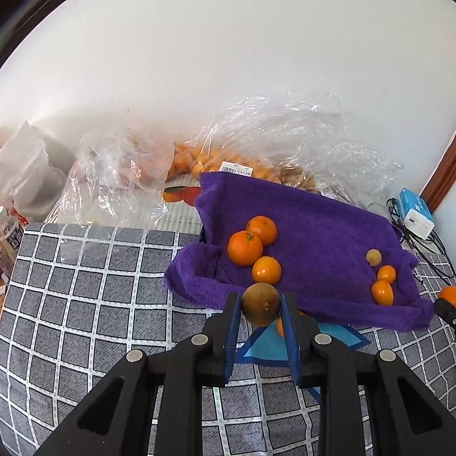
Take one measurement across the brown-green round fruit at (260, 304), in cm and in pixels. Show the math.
Real size ~ 2.4 cm
Edges: (260, 282), (260, 326)
Size in pixels = 326 - 282 = 44 px
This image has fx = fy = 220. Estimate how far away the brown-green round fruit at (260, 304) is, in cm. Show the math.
Depth = focal length * real size / size in pixels = 220 * 2.4 / 44 = 12.0 cm
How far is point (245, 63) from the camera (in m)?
0.29
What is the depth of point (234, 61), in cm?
29.0
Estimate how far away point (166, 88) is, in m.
0.30
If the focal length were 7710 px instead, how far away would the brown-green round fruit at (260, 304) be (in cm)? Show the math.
Depth = focal length * real size / size in pixels = 7710 * 2.4 / 44 = 420.5 cm
